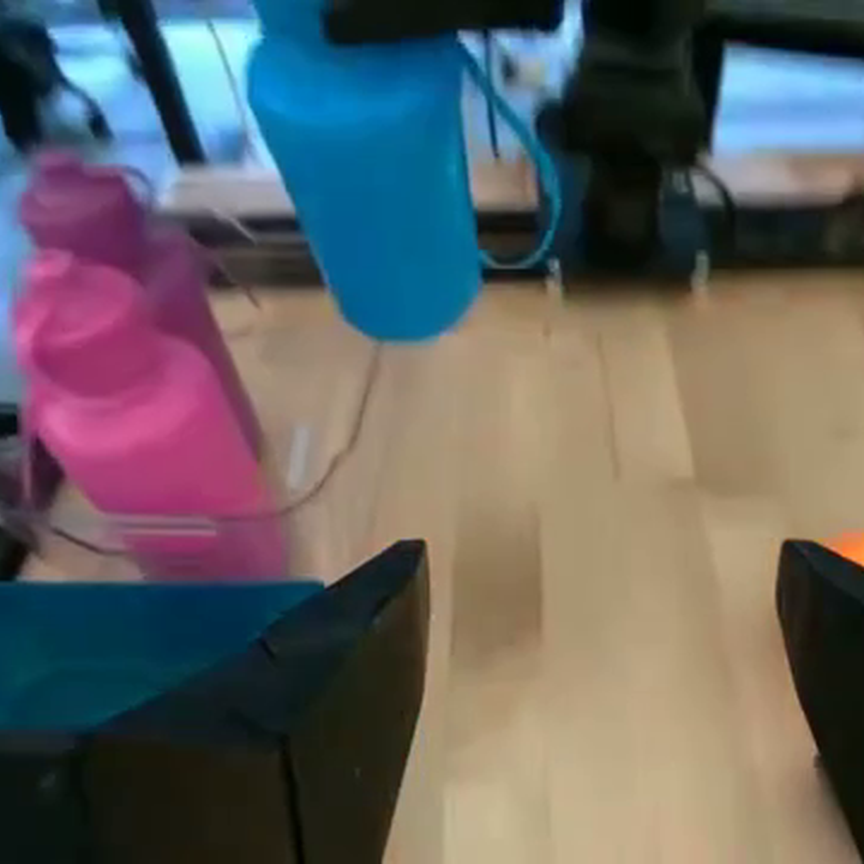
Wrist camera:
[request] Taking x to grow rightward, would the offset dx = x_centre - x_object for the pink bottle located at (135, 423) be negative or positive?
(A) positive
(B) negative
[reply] (A)
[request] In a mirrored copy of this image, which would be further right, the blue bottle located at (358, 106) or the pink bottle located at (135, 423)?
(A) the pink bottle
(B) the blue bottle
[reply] (A)
